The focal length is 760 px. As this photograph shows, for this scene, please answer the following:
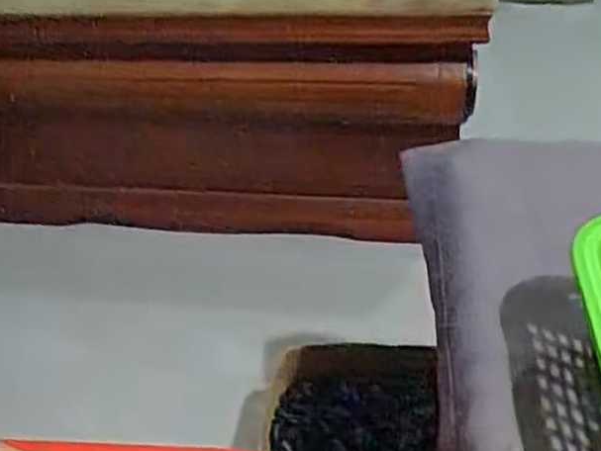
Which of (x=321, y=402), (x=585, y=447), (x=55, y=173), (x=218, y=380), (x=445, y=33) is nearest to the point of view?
(x=585, y=447)

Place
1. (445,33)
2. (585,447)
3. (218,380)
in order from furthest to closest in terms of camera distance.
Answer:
(218,380), (445,33), (585,447)

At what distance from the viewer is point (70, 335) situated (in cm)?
118.8

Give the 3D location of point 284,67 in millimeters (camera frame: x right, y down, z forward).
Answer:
(-23, -231, 1109)

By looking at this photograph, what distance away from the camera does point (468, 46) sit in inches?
42.14

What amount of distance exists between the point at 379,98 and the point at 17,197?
0.68m

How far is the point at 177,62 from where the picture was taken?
3.616ft

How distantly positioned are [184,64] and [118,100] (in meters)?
0.13

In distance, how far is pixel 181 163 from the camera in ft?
4.09

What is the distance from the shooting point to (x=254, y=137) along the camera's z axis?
1196 millimetres

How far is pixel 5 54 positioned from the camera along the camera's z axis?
1140 millimetres

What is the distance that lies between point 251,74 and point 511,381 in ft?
2.43

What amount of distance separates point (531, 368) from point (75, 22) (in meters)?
0.83

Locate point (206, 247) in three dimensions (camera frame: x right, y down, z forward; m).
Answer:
(-0.164, 0.039, 1.326)

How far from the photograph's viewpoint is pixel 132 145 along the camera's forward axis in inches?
48.27

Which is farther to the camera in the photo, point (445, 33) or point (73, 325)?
point (73, 325)

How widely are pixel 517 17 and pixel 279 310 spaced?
1235 millimetres

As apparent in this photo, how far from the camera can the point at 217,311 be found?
1205 mm

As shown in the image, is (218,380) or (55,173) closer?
(218,380)

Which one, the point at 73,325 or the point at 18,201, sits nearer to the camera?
the point at 73,325

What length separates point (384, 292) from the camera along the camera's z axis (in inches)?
49.04

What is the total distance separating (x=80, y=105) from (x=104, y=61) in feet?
0.38

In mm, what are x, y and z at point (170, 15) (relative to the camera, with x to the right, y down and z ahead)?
(-180, -292, 1039)
